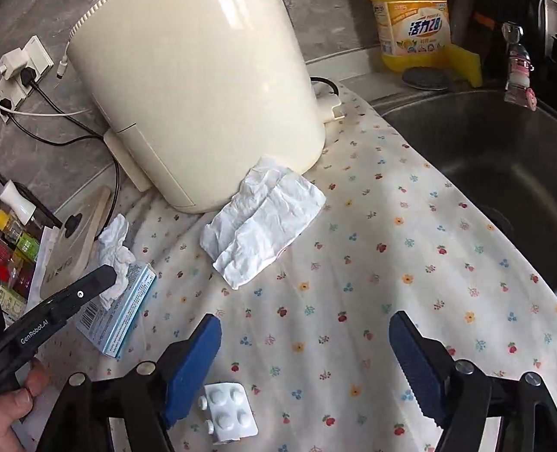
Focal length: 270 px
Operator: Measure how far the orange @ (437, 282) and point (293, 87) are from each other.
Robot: I can't find the orange in this picture.
Operator: Do you have the cloth in sight?
Robot: Yes.
Operator: What's the distance from my viewpoint to the box?
Robot: Around 21.9 centimetres.
Operator: Is there a steel sink in this image?
Robot: Yes.
Operator: Depth to point (314, 327), please.
Robot: Around 17.7 centimetres.
